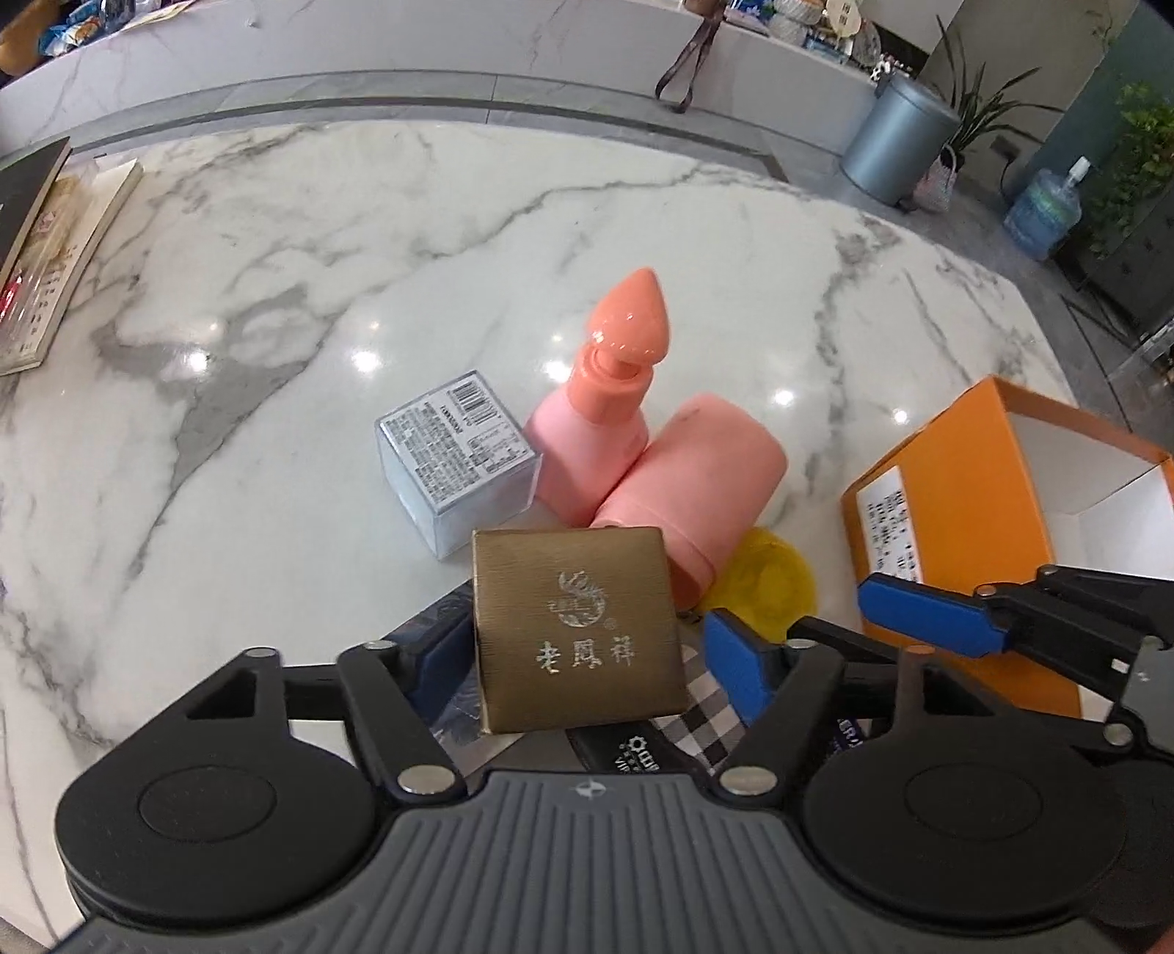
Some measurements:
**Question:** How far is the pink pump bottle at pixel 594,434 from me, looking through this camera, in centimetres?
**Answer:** approx. 18.9cm

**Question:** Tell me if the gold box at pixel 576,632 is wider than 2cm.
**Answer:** yes

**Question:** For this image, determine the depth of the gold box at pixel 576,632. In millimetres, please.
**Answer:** approx. 138mm

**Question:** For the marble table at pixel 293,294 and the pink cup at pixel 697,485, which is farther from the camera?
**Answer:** the marble table

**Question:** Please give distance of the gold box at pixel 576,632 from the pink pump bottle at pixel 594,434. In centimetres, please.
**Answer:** approx. 7.6cm

